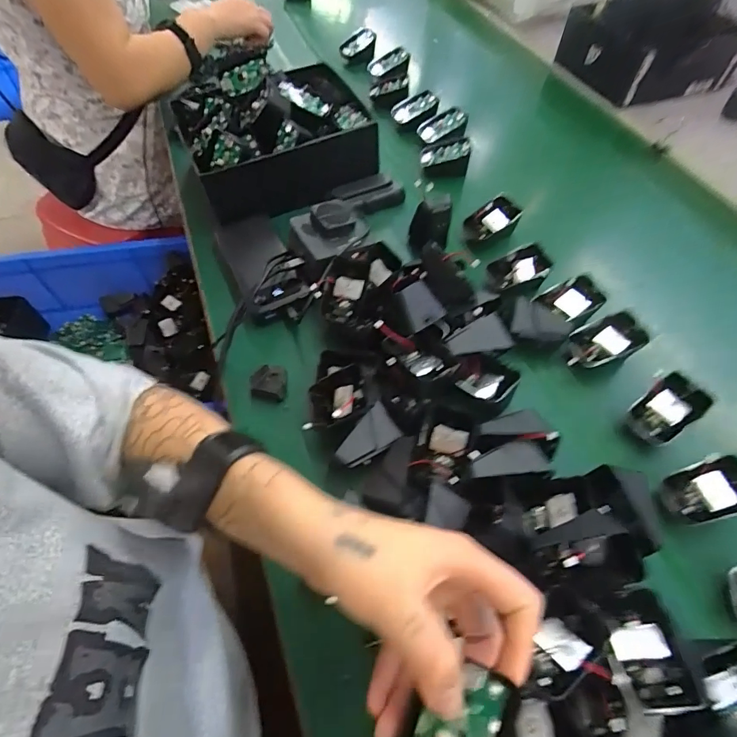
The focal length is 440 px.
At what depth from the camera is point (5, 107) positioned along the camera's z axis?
1147 millimetres

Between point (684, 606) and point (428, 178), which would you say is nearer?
point (684, 606)

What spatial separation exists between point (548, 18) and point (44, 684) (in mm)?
1305

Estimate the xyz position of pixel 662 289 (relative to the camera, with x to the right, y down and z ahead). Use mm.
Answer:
(620, -166, 927)

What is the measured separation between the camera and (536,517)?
1.197 ft

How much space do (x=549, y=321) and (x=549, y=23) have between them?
927mm

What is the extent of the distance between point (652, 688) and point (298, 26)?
126.3cm

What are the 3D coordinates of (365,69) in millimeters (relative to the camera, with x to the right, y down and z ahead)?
(-6, -548, 805)

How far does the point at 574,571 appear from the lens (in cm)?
31.3

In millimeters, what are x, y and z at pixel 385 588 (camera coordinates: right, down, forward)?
(8, 101, 203)

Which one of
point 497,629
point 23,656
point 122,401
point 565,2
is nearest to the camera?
point 23,656

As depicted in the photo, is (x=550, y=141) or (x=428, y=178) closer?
(x=428, y=178)

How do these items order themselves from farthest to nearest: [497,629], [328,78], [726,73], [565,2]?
[565,2] > [726,73] > [328,78] > [497,629]

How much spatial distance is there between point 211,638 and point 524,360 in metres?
0.380

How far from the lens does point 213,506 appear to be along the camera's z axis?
28.5 centimetres

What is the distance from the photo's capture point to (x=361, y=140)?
1.800 feet

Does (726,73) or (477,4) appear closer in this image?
(726,73)

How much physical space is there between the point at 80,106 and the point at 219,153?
1.379 ft

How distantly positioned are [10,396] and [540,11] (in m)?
1.199

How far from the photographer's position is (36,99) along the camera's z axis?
0.755 m

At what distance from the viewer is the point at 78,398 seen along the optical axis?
0.925ft

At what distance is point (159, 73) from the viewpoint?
0.645 meters

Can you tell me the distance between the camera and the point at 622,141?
778mm
